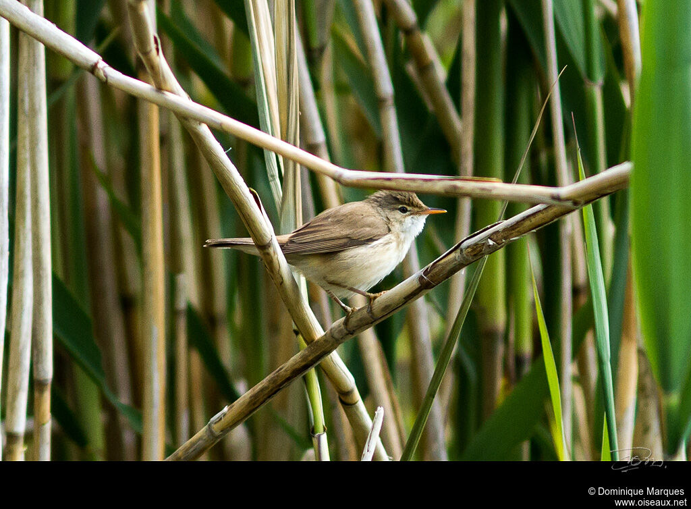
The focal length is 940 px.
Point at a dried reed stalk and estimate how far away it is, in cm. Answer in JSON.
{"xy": [374, 315], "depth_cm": 41.5}
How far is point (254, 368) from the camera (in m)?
0.666
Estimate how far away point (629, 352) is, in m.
0.531
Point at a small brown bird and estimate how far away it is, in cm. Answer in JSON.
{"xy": [349, 243], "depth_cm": 56.9}
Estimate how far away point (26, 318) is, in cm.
48.0
